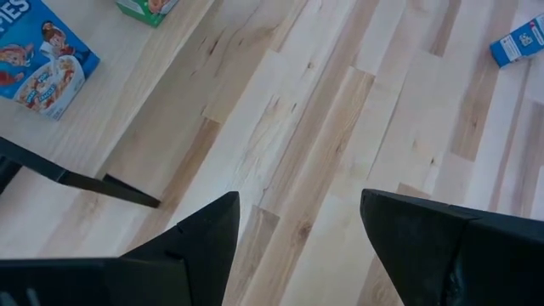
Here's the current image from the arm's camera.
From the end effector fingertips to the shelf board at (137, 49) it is 246mm.
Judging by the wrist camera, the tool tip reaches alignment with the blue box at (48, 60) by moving up.
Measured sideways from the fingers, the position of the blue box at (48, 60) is 186mm left.
